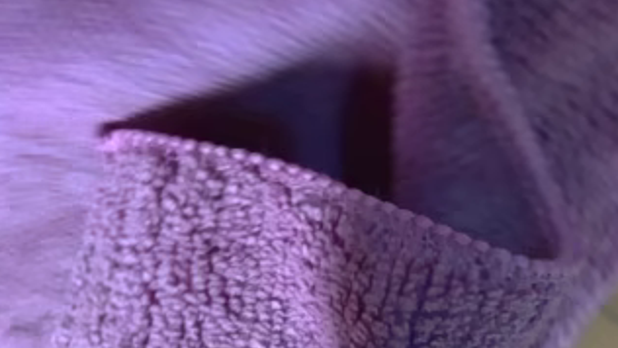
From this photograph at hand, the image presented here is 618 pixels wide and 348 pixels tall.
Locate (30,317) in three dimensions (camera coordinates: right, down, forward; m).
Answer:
(-0.064, 0.033, 0.151)

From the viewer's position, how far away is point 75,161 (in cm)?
13.4

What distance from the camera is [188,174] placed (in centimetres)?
12.5

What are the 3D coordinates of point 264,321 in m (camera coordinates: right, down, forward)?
(-0.009, 0.030, 0.129)

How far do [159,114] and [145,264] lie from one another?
0.099 ft

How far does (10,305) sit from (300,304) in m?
0.07

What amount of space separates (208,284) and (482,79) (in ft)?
0.22

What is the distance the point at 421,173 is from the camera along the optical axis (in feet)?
0.43

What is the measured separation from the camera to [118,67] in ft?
0.41

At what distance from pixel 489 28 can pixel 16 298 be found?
0.388 feet

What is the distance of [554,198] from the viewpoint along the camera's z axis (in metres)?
0.13

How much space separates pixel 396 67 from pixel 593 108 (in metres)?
0.04

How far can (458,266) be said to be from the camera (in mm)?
119

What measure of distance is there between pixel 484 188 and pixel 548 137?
0.055ft

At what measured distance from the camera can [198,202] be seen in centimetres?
12.6

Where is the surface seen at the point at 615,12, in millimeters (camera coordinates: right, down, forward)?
(58, -30, 115)

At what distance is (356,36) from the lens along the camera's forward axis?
12.1cm

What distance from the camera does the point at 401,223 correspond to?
11.7cm
